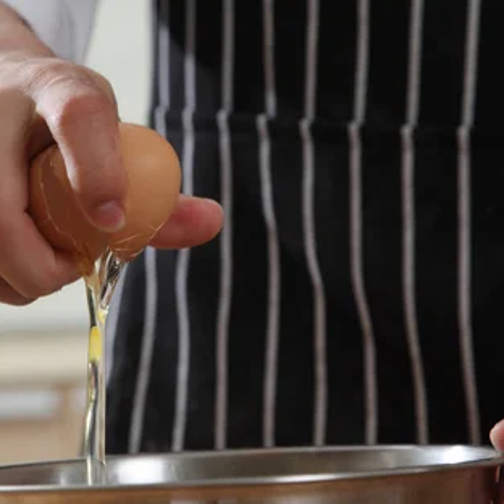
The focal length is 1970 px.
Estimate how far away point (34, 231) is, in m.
0.706
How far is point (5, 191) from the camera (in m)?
0.691
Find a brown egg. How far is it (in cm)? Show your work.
Location: (138, 204)
Endpoints: (37, 225), (181, 170)
Apparent span = sqrt((181 - 37)**2 + (225 - 170)**2) = 154 px
True span ~ 5.6 cm
Depth = focal length * true span / apparent span = 1970 * 5.6 / 154 = 71.6 cm
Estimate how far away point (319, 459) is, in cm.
81.3
